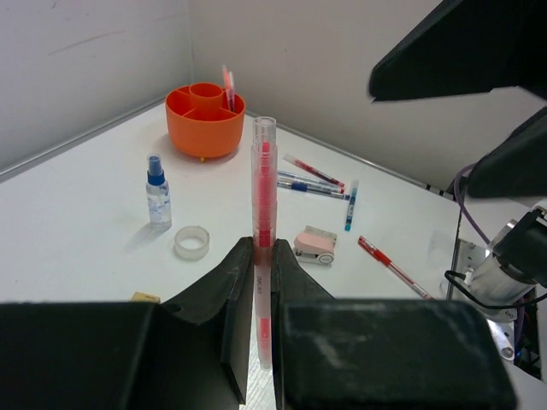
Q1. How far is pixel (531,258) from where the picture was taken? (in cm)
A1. 39.6 cm

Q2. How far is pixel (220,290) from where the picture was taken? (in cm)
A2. 8.7 cm

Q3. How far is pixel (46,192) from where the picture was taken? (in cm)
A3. 53.1 cm

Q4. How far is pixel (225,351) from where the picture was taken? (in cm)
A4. 6.2 cm

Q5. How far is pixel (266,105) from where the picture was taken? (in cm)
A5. 87.5 cm

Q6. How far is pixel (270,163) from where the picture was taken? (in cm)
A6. 12.0 cm

